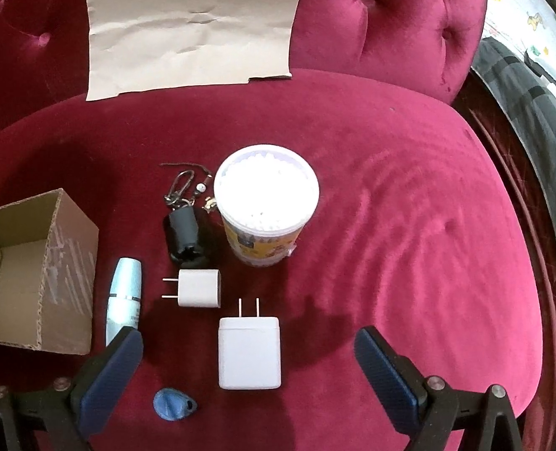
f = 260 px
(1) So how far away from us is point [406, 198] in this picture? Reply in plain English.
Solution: Measured from the camera, point [406, 198] is 26.6 cm away.
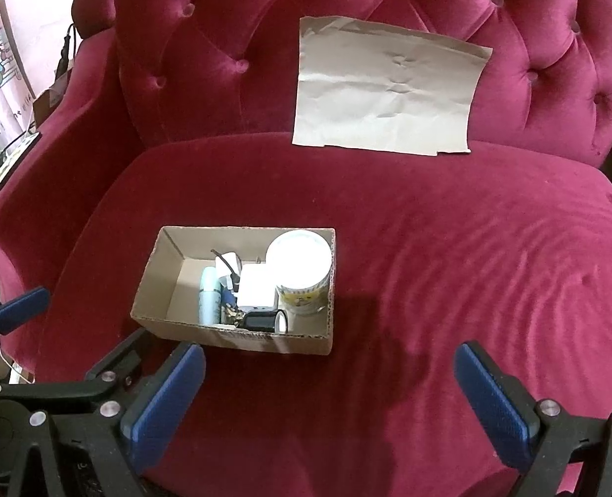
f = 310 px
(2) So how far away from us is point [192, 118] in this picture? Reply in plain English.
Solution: Measured from the camera, point [192, 118] is 56.2 cm away.
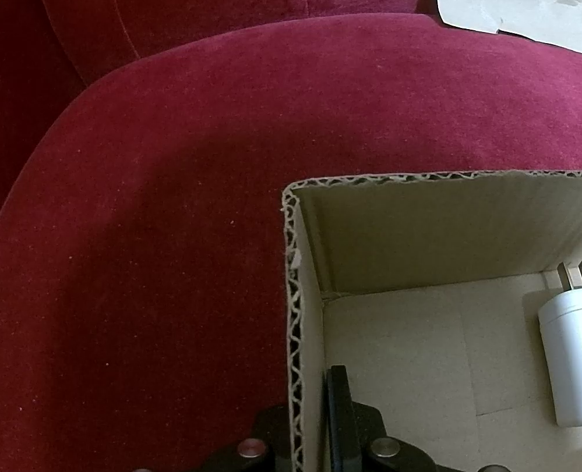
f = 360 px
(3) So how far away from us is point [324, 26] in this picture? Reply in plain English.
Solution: Measured from the camera, point [324, 26] is 27.8 cm away.
